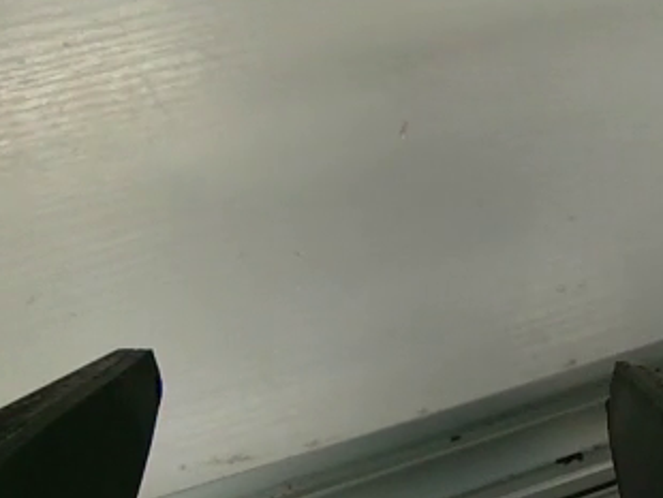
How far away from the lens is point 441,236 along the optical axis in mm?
312

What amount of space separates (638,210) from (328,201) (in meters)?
0.121

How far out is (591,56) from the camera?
306mm

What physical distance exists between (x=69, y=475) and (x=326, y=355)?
20.1 cm

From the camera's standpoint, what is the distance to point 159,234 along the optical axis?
302mm

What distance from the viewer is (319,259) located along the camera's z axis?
1.014 feet

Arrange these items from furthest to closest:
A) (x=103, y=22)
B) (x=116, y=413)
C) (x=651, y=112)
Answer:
(x=651, y=112) > (x=103, y=22) > (x=116, y=413)

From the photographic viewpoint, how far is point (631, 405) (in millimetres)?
128

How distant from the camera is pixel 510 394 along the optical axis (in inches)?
12.90

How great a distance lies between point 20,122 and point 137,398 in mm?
174

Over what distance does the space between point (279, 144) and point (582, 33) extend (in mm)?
118

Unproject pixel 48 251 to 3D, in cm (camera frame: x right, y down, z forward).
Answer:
(-9.7, 0.1, 29.9)

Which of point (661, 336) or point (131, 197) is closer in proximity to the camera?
point (131, 197)

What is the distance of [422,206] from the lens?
1.015 ft

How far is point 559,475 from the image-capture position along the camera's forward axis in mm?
342

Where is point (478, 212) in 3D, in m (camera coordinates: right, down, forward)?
(0.055, -0.013, 0.312)

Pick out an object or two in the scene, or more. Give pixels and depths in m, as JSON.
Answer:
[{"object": "bare counter", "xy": [368, 276], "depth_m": 0.312}, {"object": "metal rail", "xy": [582, 426], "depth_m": 0.338}]

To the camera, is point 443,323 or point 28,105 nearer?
point 28,105
